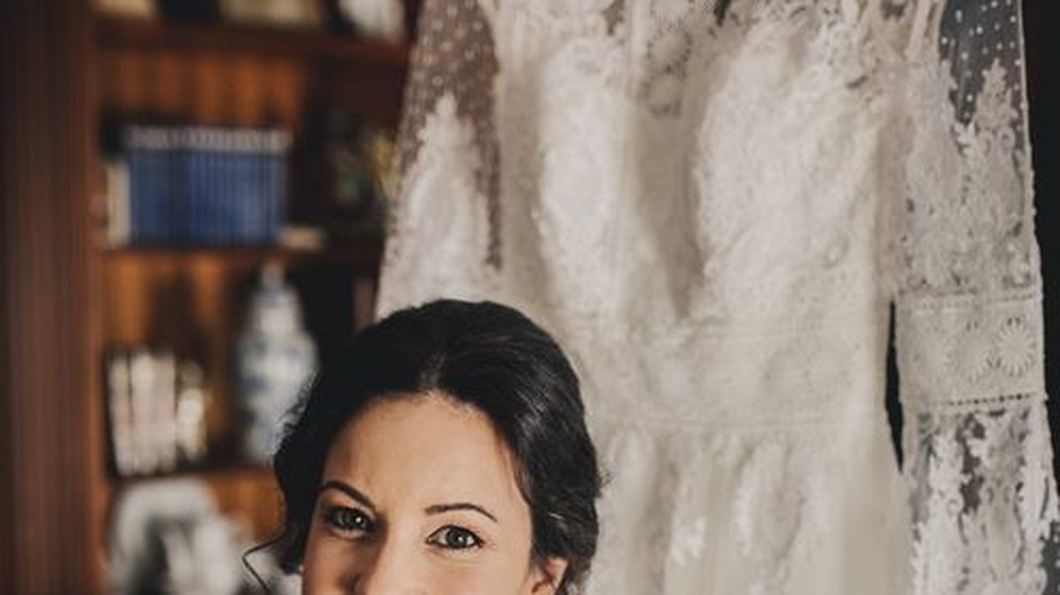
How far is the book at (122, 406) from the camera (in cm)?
258.6
